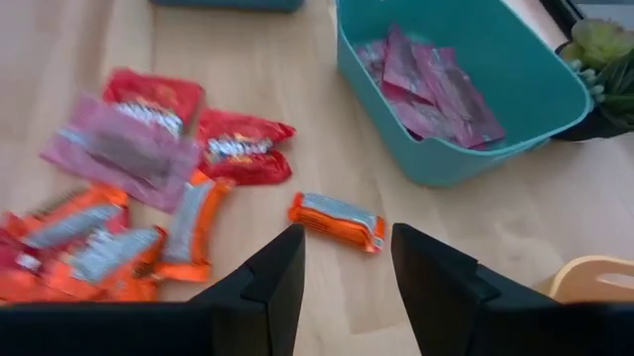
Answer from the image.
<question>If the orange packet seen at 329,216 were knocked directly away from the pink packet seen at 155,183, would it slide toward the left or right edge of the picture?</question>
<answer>right</answer>
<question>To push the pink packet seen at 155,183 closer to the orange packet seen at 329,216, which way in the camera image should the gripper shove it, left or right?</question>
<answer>right</answer>
